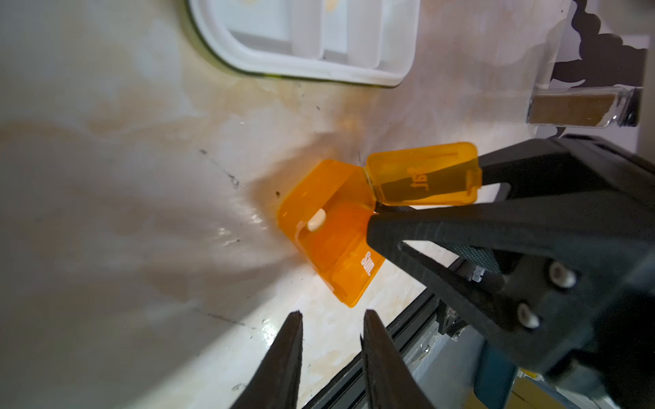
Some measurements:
the point at column 292, row 317 to the point at column 137, row 127 depth separation	1.1 inches
point-to-point distance the point at column 462, row 279–the point at column 346, row 137	3.1 inches
viewer distance to the point at column 273, row 292	4.2 inches
